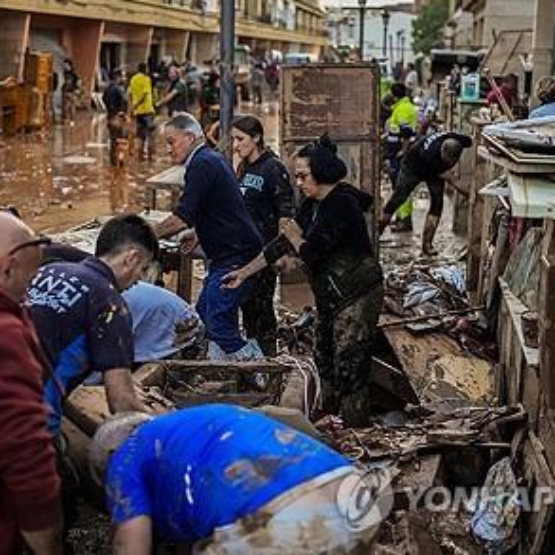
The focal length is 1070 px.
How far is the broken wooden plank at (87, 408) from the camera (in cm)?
411.9
